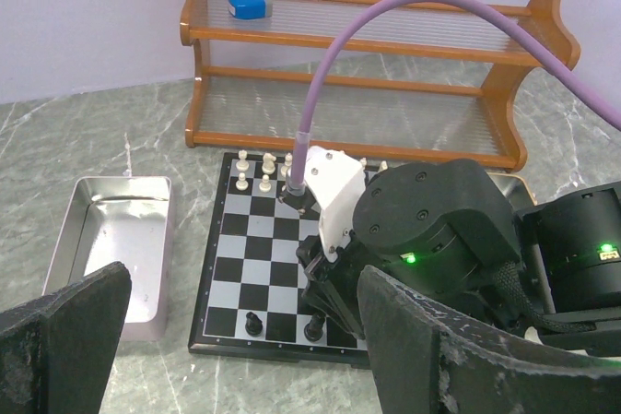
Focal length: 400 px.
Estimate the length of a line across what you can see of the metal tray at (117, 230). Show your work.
Actual size ~ 12.8 cm
Edges: (53, 252), (169, 260)
Size in pixels = sqrt((169 - 53)**2 + (260 - 252)**2) = 116 px
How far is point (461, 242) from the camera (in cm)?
20.5
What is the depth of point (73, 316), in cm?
10.5
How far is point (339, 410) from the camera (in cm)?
38.6
